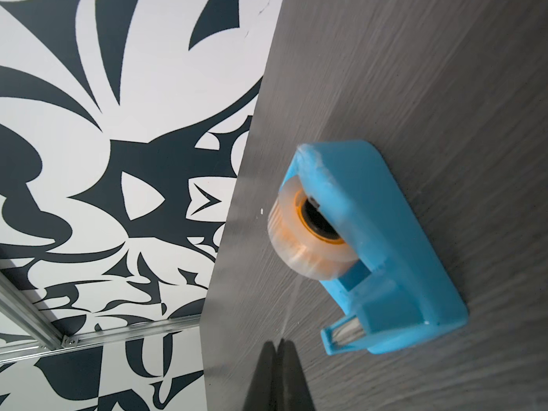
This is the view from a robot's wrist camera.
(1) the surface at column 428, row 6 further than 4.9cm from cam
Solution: Yep
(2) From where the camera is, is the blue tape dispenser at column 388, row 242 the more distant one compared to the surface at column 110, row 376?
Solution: Nope
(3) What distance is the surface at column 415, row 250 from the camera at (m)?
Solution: 0.108m.
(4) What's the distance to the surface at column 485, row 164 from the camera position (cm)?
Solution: Depth: 9.4cm.
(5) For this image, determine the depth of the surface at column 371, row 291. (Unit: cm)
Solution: Somewhere near 10.7cm.
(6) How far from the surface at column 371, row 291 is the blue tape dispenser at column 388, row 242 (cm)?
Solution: It's about 2.0cm.
